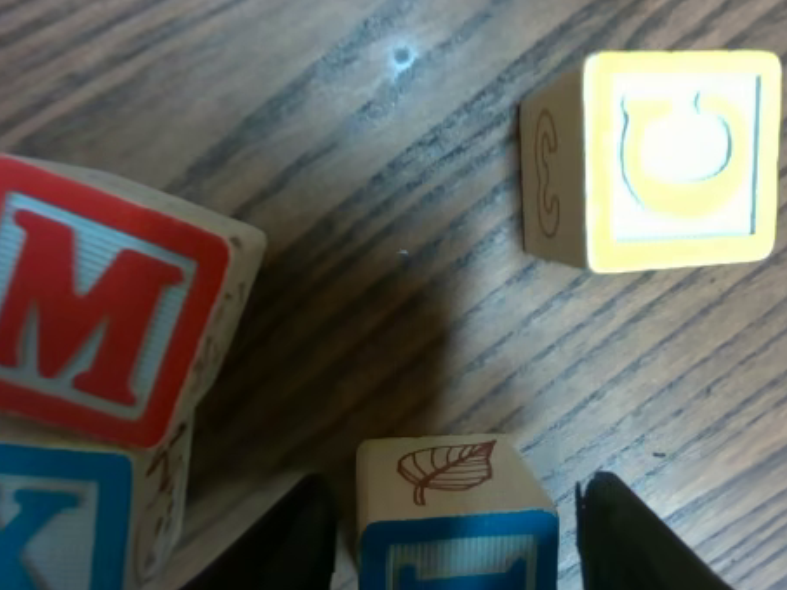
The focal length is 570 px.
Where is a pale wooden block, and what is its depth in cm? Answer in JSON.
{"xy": [456, 509], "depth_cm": 8.2}
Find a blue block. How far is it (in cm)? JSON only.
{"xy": [468, 561], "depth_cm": 8.2}
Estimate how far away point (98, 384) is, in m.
0.072
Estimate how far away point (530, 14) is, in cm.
10.4
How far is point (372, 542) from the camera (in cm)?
7.9
